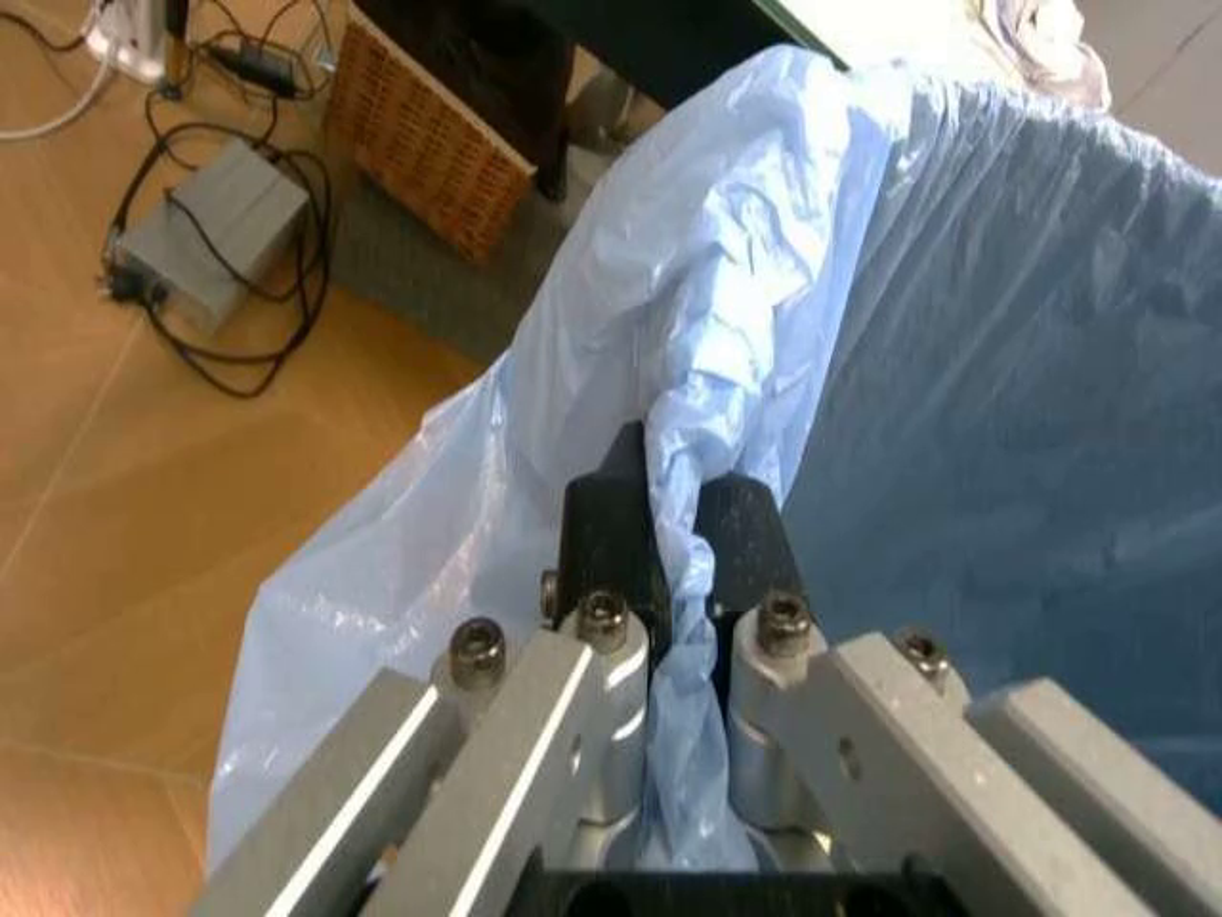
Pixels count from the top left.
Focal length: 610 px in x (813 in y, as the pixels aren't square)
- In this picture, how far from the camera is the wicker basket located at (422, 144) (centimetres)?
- 88.9 cm
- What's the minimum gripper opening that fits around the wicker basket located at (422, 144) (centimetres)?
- 16.6 cm
